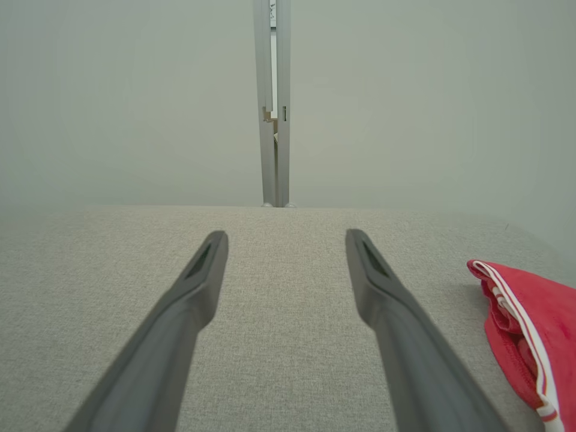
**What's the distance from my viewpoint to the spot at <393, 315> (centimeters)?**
7.5 centimeters from the camera.

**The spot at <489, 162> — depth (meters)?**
Estimated at 0.749 meters.

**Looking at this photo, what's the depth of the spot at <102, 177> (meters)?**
I'd estimate 0.830 meters.

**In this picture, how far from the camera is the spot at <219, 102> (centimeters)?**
That's 72.6 centimeters.

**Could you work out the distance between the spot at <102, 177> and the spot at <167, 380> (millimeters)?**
The distance is about 935 millimeters.

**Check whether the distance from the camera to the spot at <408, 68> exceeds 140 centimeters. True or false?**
false

